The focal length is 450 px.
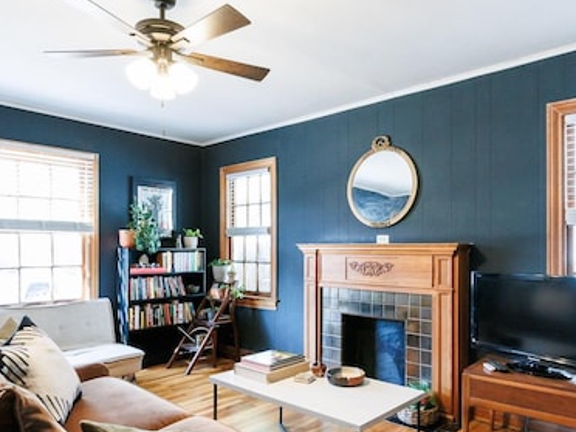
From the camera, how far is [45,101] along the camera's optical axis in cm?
416

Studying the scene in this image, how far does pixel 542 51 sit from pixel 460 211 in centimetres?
119

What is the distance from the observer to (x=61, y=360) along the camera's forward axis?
2276 mm

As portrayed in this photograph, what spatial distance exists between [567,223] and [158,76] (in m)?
2.64

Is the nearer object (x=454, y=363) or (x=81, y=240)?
(x=454, y=363)

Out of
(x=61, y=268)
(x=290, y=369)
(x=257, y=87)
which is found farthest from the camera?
(x=61, y=268)

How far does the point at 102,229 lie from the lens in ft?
15.6

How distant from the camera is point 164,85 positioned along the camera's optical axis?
2.35 m

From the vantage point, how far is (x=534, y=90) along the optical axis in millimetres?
3076

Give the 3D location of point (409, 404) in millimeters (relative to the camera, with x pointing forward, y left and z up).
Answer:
(2292, -645, -1004)

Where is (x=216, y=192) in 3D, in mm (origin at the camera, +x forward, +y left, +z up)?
(5500, 861, 266)

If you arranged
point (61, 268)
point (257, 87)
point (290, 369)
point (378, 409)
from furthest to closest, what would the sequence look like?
point (61, 268) > point (257, 87) > point (290, 369) > point (378, 409)

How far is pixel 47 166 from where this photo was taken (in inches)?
176

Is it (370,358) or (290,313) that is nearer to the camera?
(370,358)

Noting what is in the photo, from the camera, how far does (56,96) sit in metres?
4.04

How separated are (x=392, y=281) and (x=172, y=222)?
113 inches

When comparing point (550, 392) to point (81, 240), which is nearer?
point (550, 392)

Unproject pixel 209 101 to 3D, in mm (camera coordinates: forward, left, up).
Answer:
(4130, 691, 1010)

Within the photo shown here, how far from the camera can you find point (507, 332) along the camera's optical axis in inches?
109

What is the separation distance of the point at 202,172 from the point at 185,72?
11.3 feet

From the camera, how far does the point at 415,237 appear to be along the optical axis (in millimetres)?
3680

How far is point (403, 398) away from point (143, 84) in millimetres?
2125

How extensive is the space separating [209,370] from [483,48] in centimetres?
373
